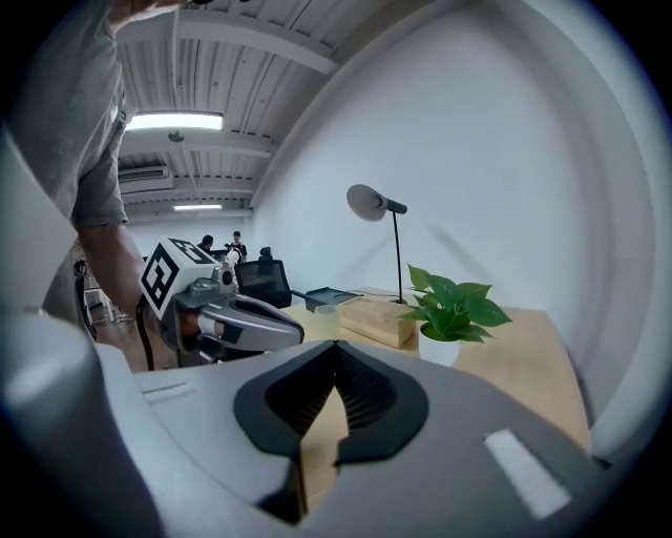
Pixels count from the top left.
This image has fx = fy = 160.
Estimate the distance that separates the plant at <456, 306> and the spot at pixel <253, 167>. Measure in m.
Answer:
3.987 meters
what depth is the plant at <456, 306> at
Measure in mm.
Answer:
240 millimeters
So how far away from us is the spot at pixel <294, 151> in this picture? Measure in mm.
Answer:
1780 millimeters
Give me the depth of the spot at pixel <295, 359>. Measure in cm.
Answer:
7.4 centimeters
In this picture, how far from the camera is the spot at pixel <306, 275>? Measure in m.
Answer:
1.842 meters
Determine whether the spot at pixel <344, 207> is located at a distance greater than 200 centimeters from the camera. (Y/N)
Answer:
N
